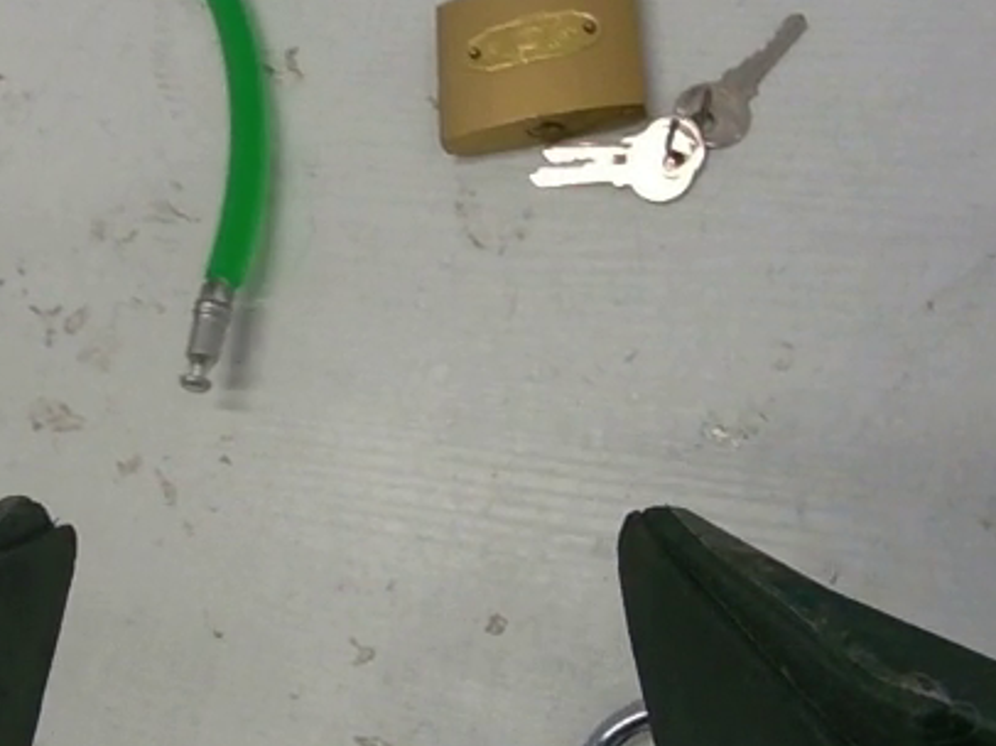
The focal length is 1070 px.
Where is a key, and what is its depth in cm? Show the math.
Position in the image: (710, 101)
Edges: (699, 128), (803, 32)
Size in the image = √((803 − 699)² + (128 − 32)²) = 142 px
Actual size ≈ 3.7 cm
Depth = focal length × actual size ÷ size in the image = 1070 × 3.7 ÷ 142 = 27.9 cm
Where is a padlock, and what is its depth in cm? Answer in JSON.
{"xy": [538, 35], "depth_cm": 29.3}
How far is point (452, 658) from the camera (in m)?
0.275
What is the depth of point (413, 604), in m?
0.282
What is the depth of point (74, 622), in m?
0.321
